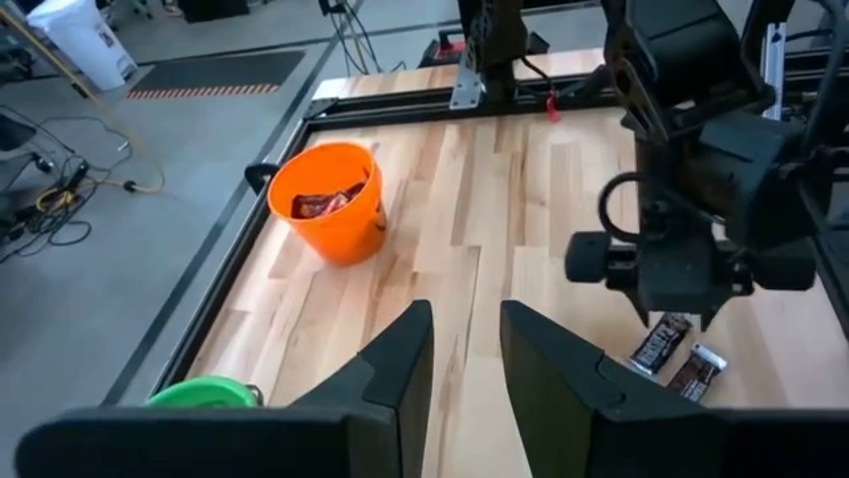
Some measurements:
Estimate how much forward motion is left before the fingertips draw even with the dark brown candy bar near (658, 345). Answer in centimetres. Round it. 28 centimeters
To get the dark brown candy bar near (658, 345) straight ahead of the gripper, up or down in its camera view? Down
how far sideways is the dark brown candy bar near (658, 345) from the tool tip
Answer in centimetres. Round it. Right by 22 centimeters
